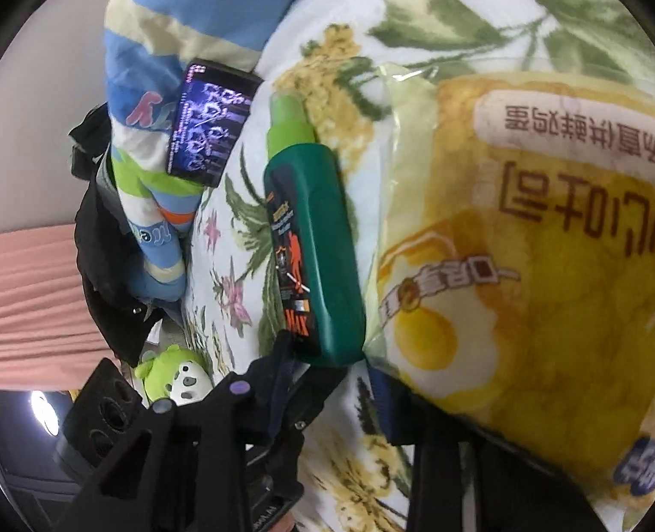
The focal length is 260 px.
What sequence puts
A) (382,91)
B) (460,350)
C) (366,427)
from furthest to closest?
(366,427) > (382,91) > (460,350)

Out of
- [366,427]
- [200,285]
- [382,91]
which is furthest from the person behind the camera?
[200,285]

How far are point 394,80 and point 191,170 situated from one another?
26.2cm

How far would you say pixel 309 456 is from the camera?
0.514ft

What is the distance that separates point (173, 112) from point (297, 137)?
0.633ft

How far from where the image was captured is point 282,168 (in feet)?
0.353

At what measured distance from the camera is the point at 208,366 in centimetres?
46.2

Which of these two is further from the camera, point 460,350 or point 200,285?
point 200,285

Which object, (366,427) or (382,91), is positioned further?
(366,427)

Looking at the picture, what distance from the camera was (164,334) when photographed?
0.912 meters

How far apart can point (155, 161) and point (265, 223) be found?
20.1 cm

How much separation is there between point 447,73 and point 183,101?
229 millimetres

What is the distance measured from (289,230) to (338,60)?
0.089 m

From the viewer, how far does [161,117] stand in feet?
0.657

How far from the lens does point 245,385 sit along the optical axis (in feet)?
0.259

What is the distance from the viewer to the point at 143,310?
51.0 cm

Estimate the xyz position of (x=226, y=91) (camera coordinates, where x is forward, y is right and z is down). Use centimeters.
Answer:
(17.8, -8.7, -15.0)

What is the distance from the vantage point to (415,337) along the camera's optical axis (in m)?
0.065

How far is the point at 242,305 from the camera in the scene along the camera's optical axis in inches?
8.93

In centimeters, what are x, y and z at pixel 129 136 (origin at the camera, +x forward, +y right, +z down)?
(20.4, -22.0, -14.5)

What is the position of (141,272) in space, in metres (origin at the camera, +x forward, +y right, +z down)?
(0.444, -0.383, 0.011)

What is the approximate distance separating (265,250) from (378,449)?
141 mm

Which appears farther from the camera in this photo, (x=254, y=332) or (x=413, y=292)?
(x=254, y=332)
